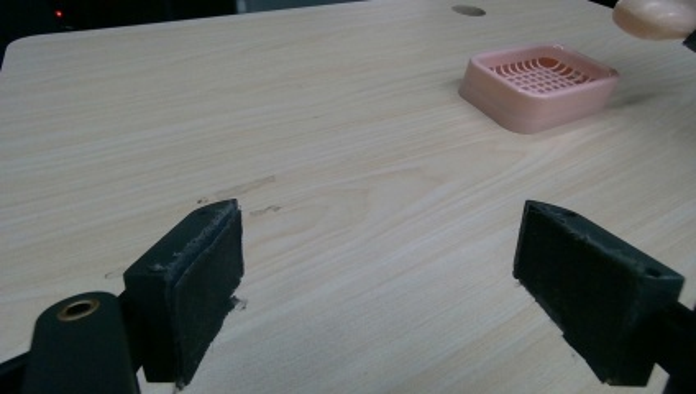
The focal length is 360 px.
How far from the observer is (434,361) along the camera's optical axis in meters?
0.159

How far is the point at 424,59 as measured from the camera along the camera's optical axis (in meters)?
0.383

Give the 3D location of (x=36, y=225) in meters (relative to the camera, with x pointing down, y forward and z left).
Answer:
(0.016, 0.196, 0.172)

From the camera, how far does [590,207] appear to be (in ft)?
0.778

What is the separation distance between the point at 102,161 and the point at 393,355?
0.724 feet

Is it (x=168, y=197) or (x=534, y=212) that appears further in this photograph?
(x=168, y=197)

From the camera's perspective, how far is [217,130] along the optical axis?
269mm

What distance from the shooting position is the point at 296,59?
1.187 ft

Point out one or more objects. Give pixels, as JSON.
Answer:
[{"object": "pink slotted soap dish", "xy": [539, 87]}]

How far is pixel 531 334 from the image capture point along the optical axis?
172 millimetres

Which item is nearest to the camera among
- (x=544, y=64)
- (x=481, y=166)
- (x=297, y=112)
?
(x=481, y=166)

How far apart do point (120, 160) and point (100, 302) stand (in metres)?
0.212

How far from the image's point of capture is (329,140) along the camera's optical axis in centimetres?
27.0

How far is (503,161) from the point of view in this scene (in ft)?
0.872

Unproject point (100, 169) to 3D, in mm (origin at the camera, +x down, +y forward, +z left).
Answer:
(-17, 231, 161)

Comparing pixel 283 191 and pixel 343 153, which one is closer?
pixel 283 191

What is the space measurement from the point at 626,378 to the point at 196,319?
0.279 feet

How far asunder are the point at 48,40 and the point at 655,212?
548 millimetres
